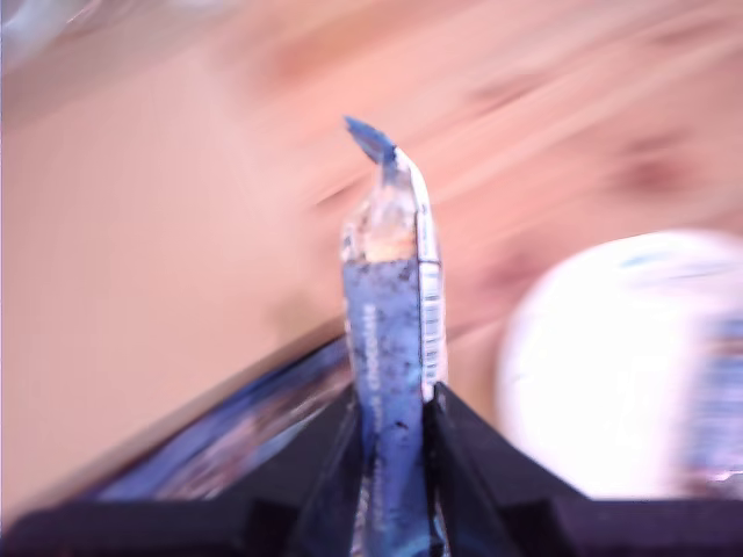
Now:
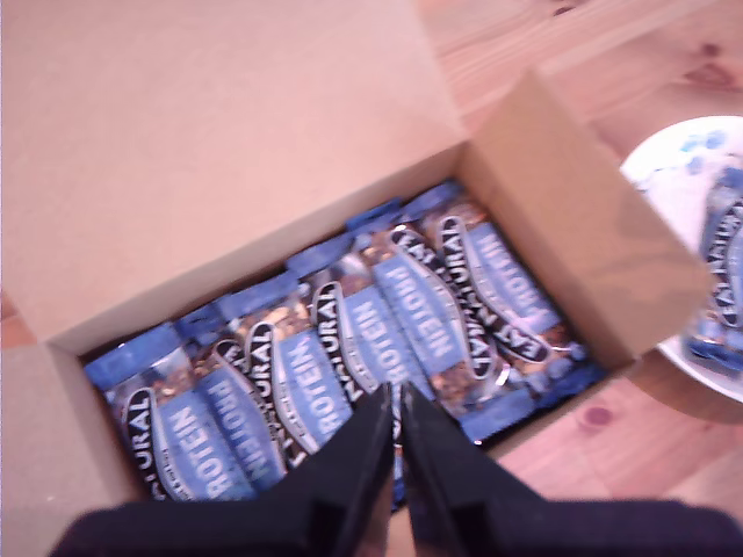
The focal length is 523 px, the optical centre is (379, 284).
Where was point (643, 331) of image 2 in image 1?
hidden
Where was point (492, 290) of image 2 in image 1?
hidden
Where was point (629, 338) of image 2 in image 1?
hidden
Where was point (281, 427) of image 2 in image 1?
out of view
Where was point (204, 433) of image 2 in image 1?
out of view
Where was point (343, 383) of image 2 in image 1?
hidden
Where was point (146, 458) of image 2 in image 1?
out of view
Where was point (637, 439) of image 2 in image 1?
out of view
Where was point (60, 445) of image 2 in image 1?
out of view
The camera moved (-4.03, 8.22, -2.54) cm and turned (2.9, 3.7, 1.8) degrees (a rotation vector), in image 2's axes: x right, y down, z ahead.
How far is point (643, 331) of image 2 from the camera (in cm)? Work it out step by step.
Match in image 1: hidden, so can't triangulate
Estimated depth ≈ 23.9 cm
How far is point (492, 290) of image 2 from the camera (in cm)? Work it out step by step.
Match in image 1: hidden, so can't triangulate
Estimated depth ≈ 28.1 cm
